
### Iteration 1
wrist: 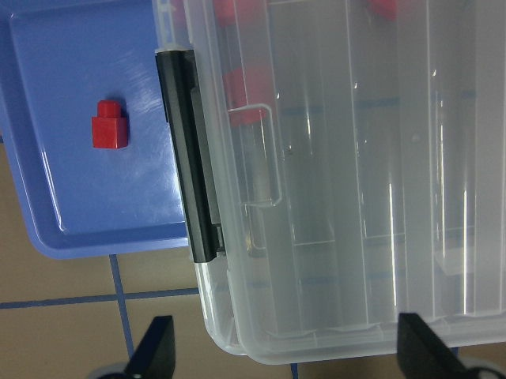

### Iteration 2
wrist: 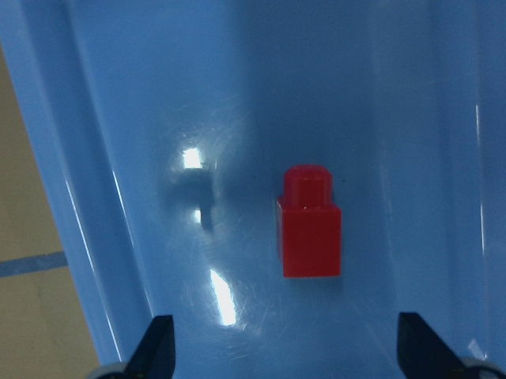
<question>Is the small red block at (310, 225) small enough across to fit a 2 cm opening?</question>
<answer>No.</answer>
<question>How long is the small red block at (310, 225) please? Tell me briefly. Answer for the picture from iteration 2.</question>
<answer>Lengthwise, the small red block at (310, 225) comes in at around 6.1 cm.</answer>
